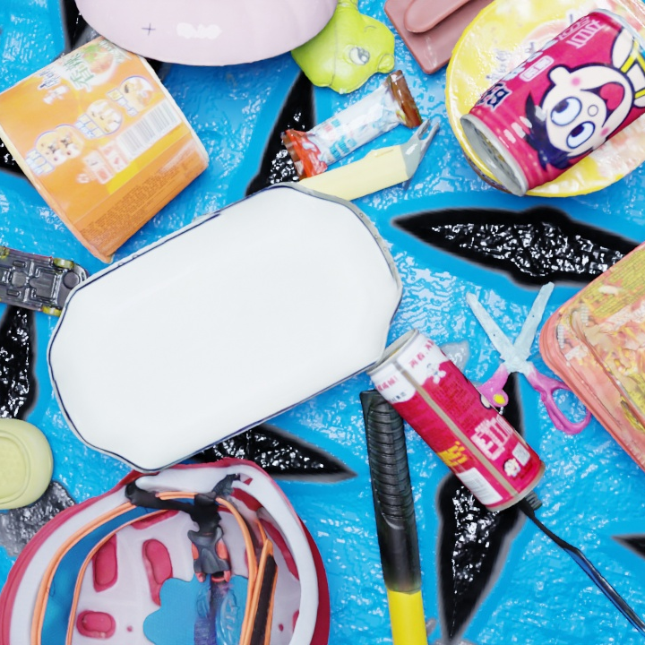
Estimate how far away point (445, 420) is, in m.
0.561
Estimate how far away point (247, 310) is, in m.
0.596
